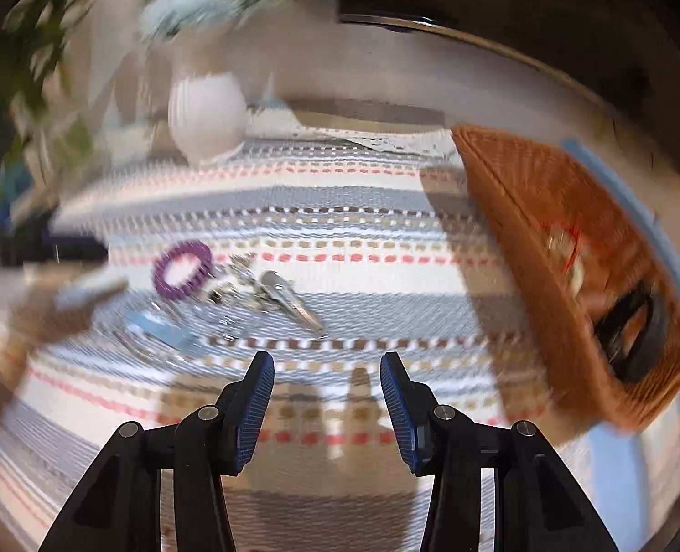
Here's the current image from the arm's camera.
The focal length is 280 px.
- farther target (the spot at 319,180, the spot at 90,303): spot at 319,180
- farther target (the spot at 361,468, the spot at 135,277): spot at 135,277
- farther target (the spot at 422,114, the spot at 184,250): spot at 422,114
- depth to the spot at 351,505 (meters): 0.10
